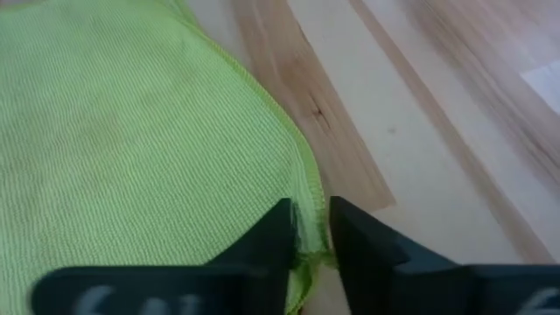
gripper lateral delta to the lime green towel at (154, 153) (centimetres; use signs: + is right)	-7.8
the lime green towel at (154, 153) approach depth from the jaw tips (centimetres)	4.4
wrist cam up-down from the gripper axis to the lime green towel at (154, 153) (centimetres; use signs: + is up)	0.8
